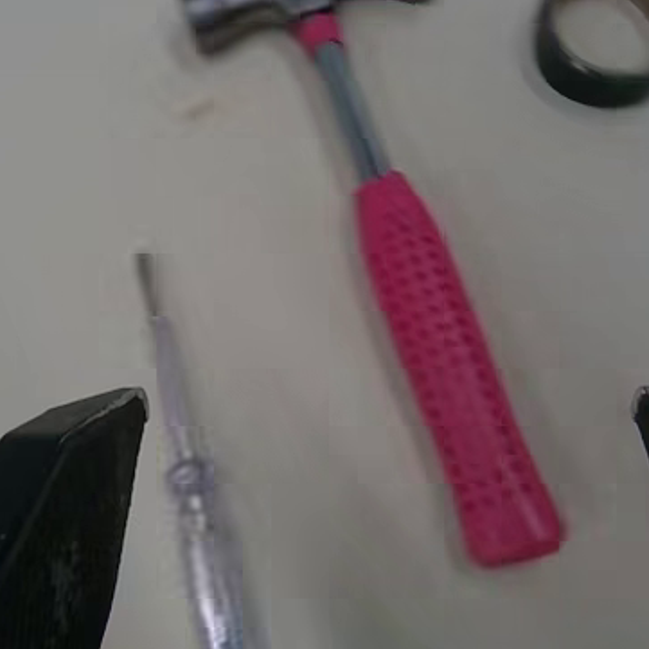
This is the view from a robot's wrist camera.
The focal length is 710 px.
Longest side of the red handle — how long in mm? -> 102
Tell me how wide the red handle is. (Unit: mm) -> 20
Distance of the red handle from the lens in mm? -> 161
